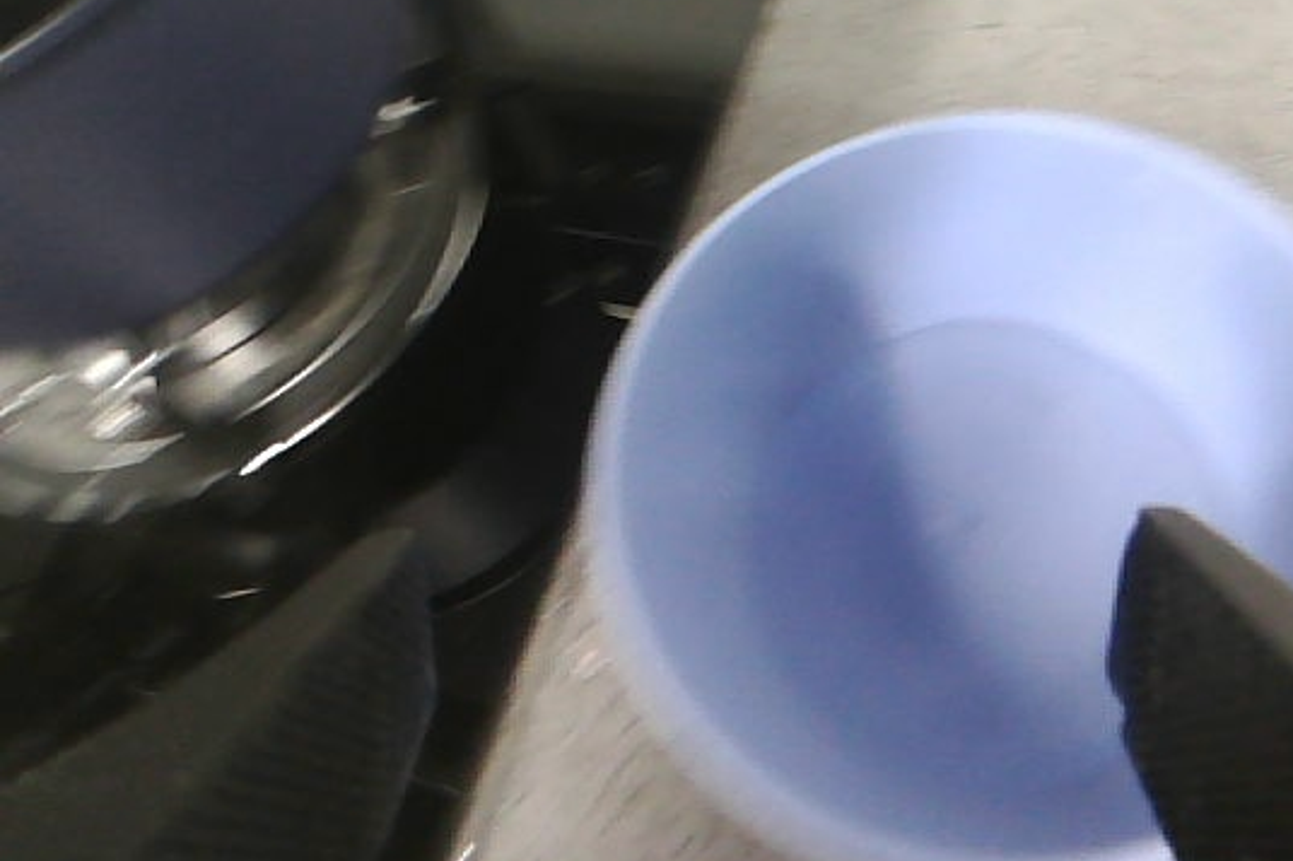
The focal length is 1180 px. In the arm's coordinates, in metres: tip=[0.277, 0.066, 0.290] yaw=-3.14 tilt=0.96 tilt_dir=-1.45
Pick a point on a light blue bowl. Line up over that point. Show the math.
Light blue bowl: pixel (1014, 457)
Going straight down, the gripper lands at: (892, 801)
Gap right in the image ~ 0.031 m
Gap up in the image ~ 0.083 m
Image right, in the arm's axes = (cos(yaw), sin(yaw)) = (cos(-3.14), sin(-3.14)) = (-1.000, -0.002)
Image up, in the arm's axes = (-sin(yaw), cos(yaw)) = (0.002, -1.000)
Move = gap right * image right + gap up * image up = 0.031 * (-1.000, -0.002) + 0.083 * (0.002, -1.000) = (-0.031, -0.083) m
Target = tip + move = (0.277, 0.066) + (-0.031, -0.083) = (0.246, -0.017) m
Length of the move = sqrt((-0.031)**2 + (-0.083)**2) = 0.089 m
Already lined up (within 0.02 m)? 0.089 >= 0.02, so no
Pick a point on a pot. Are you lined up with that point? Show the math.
Pot: pixel (196, 92)
Going straight down, the gripper lands at: (892, 801)
Gap right in the image ~ -0.123 m
Gap up in the image ~ 0.128 m
Image right, in the arm's axes = (cos(yaw), sin(yaw)) = (cos(-3.14), sin(-3.14)) = (-1.000, -0.002)
Image up, in the arm's axes = (-sin(yaw), cos(yaw)) = (0.002, -1.000)
Move = gap right * image right + gap up * image up = -0.123 * (-1.000, -0.002) + 0.128 * (0.002, -1.000) = (0.123, -0.128) m
Target = tip + move = (0.277, 0.066) + (0.123, -0.128) = (0.400, -0.062) m
Length of the move = sqrt(0.123**2 + (-0.128)**2) = 0.178 m
Lined up (within 0.02 m)? 0.178 >= 0.02, so no
